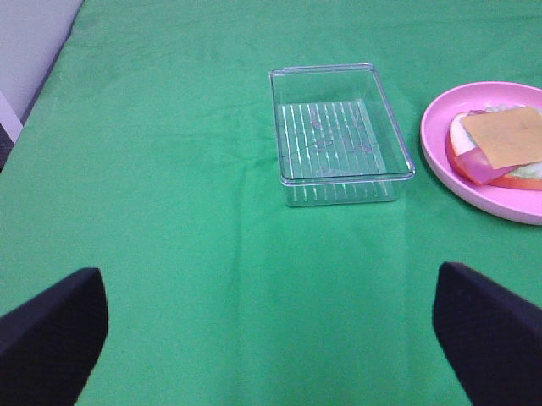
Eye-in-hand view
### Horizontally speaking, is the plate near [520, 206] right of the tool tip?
Yes.

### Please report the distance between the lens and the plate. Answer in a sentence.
In camera coordinates, the plate has a depth of 436 mm.

